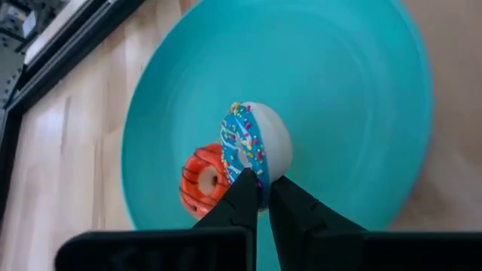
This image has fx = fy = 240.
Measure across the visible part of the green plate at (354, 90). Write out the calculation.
Actual size ~ 19.0 cm
Opposite edges: (127, 114), (431, 114)
Apparent size = 431 - 127 = 304 px
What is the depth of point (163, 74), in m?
0.200
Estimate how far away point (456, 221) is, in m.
0.094
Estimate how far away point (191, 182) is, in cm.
14.1
